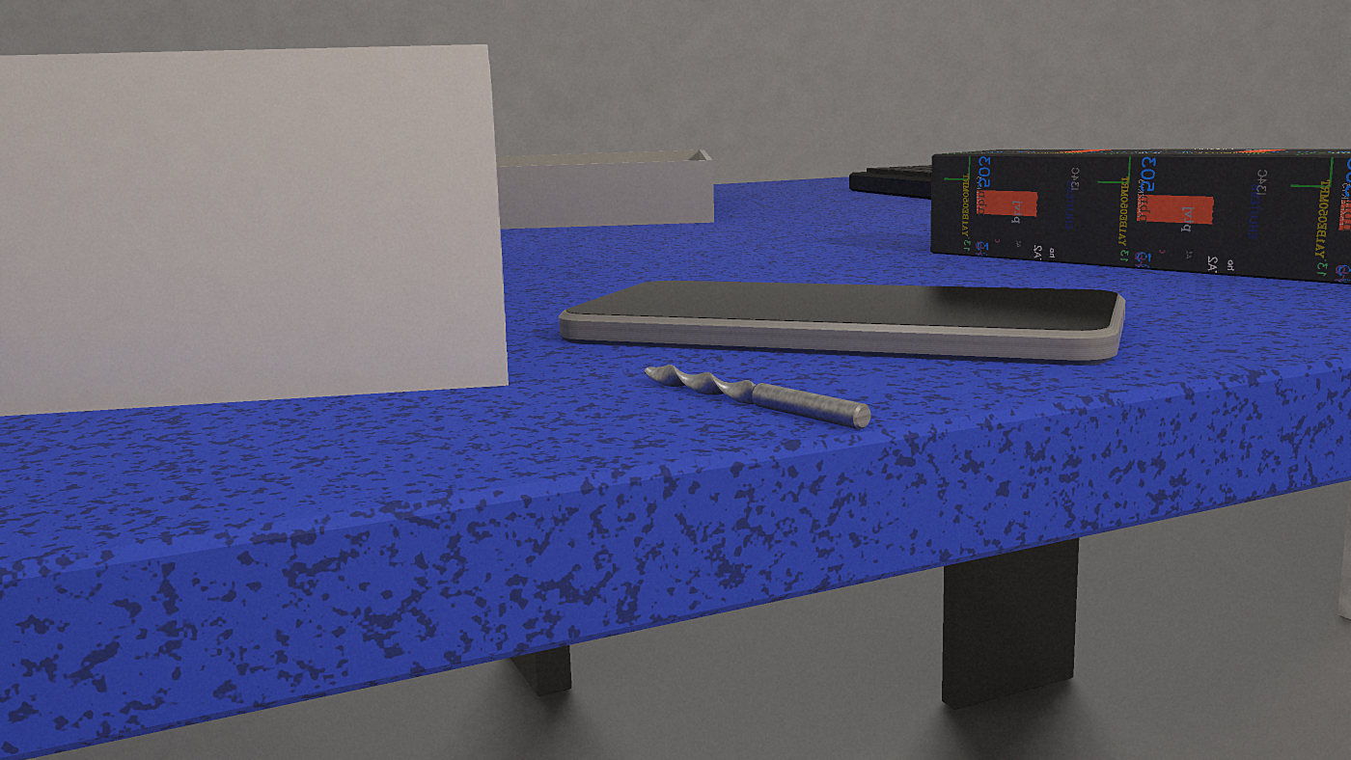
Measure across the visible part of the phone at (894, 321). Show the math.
Real size: about 14.1 cm
Edge pixels: (562, 312), (1121, 328)
Size in pixels = sqrt((1121 - 562)^2 + (328 - 312)^2) = 559 px
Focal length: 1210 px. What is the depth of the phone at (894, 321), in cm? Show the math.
Distance from the camera = focal length * real size / size in pixels = 1210 * 14.1 / 559 = 30.5 cm
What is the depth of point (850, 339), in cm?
29.5
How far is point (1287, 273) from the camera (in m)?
0.40
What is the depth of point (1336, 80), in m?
3.85
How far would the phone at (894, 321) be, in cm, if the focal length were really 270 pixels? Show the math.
Distance from the camera = focal length * real size / size in pixels = 270 * 14.1 / 559 = 6.8 cm
